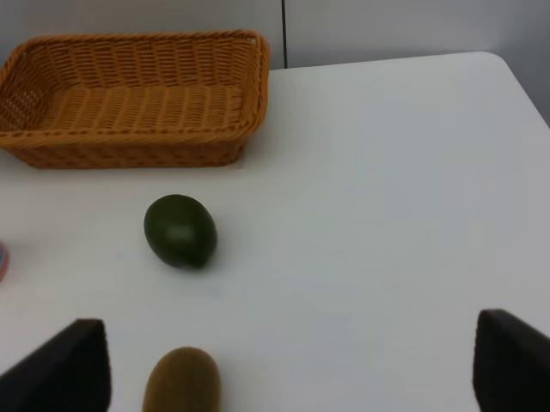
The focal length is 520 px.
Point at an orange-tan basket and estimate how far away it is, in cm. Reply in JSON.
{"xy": [90, 100], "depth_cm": 65.8}
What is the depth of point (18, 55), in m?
0.619
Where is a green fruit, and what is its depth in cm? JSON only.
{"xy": [180, 227], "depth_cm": 43.0}
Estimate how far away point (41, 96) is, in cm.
64.7
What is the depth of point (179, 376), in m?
0.352
